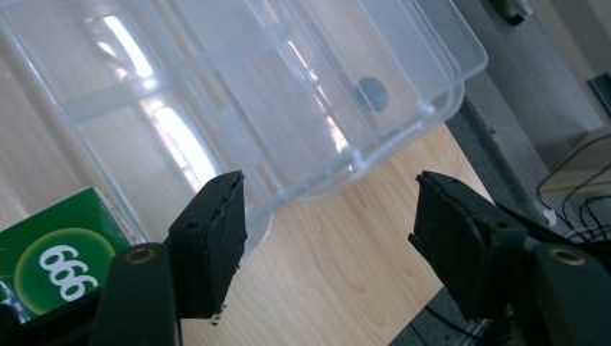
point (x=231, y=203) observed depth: 3 inches
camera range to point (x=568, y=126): 57 inches
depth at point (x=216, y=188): 4 inches
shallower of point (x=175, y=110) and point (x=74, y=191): point (x=74, y=191)
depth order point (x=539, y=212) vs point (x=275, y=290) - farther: point (x=539, y=212)
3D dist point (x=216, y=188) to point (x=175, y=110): 10 inches
